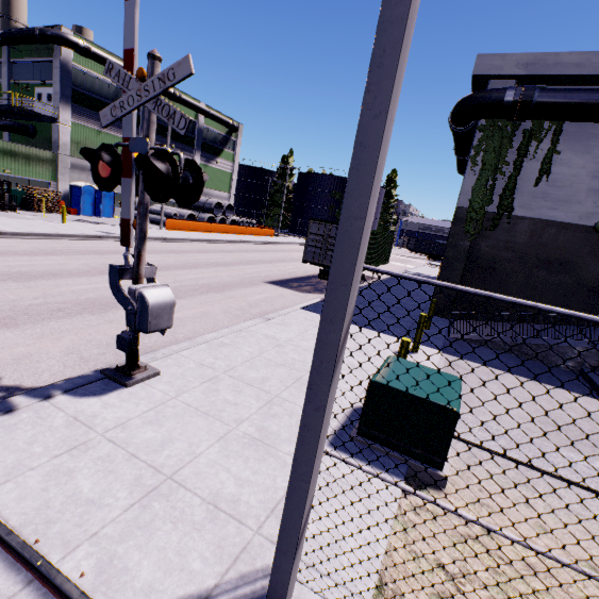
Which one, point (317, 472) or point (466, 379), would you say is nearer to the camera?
point (317, 472)

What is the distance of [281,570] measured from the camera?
113 inches

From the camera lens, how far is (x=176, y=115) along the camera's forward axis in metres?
4.82

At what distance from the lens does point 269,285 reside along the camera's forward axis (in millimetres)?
16974

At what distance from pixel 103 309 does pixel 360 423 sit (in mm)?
8160

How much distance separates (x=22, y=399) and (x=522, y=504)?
7335mm

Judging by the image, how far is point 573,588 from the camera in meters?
3.71

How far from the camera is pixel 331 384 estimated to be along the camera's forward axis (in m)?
2.43

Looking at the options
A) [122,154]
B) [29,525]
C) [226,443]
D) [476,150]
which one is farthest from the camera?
[476,150]

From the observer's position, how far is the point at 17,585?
284cm

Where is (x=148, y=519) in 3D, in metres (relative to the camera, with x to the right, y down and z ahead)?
(-1.54, 2.25, 3.57)

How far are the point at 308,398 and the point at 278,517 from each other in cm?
215

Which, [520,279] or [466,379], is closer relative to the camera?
[466,379]

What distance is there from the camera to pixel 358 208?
2168 millimetres

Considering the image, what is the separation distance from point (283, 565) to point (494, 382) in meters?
8.05

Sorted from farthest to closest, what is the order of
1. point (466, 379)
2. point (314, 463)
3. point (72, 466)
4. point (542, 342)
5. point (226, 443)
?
point (542, 342) > point (466, 379) > point (226, 443) > point (72, 466) > point (314, 463)

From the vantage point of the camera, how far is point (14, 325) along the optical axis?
798 cm

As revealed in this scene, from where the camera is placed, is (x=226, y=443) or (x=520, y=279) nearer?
(x=226, y=443)

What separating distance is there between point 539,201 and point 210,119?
42.4m

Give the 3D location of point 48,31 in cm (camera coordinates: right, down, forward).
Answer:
(-1975, -2114, 2699)

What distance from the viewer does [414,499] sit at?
461 centimetres

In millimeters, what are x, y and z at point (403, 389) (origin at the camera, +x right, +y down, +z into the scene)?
(1547, 1335, 5023)

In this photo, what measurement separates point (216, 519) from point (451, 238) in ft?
47.0
